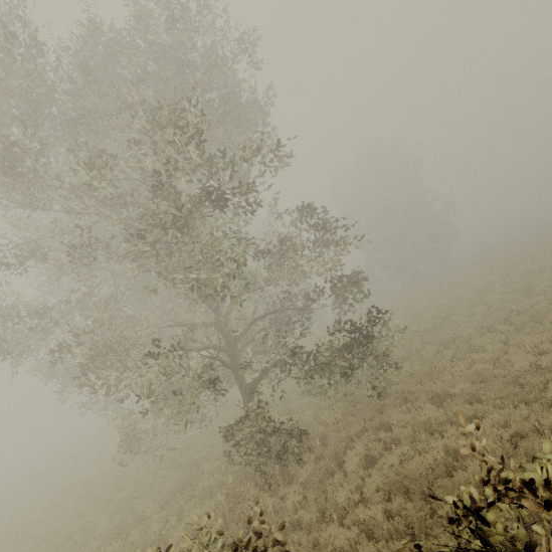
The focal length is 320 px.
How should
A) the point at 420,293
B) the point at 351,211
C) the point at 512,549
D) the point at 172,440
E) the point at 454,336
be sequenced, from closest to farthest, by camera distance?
the point at 512,549 → the point at 454,336 → the point at 172,440 → the point at 420,293 → the point at 351,211

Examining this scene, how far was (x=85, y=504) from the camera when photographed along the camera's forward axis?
46.9 ft

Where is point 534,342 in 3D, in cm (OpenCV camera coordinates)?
(891, 231, 1125)

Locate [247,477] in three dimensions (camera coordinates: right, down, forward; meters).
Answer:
(-0.96, 6.74, 10.62)

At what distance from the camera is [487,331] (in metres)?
14.4

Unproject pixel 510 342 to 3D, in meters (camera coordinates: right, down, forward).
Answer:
(8.77, 2.51, 12.19)

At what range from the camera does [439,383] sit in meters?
10.7

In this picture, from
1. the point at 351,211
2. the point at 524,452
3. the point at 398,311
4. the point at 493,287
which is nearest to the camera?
the point at 524,452

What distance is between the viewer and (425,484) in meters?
7.02

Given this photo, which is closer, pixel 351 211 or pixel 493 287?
pixel 493 287

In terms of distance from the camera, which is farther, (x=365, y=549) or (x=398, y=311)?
(x=398, y=311)

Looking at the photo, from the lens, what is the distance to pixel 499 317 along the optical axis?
14.8 meters

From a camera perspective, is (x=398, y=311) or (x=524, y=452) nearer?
(x=524, y=452)

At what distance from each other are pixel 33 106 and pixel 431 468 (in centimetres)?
1406

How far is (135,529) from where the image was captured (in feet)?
33.9

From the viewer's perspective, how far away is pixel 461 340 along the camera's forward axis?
13.2 meters

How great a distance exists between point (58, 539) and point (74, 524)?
0.76 m

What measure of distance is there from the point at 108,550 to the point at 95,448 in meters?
22.2

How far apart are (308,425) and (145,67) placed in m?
14.1

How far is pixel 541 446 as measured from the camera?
635cm

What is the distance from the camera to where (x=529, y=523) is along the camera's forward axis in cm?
531
